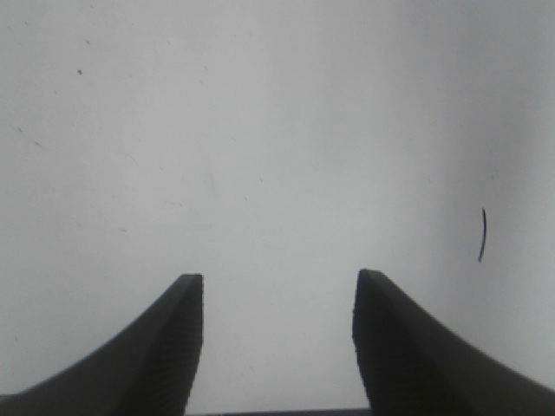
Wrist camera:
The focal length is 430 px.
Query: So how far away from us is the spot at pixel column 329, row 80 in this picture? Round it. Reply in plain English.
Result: The spot at pixel column 329, row 80 lies at roughly 11 inches from the camera.
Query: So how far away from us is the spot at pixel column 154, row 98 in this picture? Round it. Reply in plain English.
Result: The spot at pixel column 154, row 98 lies at roughly 11 inches from the camera.
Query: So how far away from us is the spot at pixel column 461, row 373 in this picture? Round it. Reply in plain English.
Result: The spot at pixel column 461, row 373 lies at roughly 3 inches from the camera.
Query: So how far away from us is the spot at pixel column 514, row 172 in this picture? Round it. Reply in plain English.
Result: The spot at pixel column 514, row 172 lies at roughly 12 inches from the camera.
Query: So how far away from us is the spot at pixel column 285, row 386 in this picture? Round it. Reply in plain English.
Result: The spot at pixel column 285, row 386 lies at roughly 14 inches from the camera.
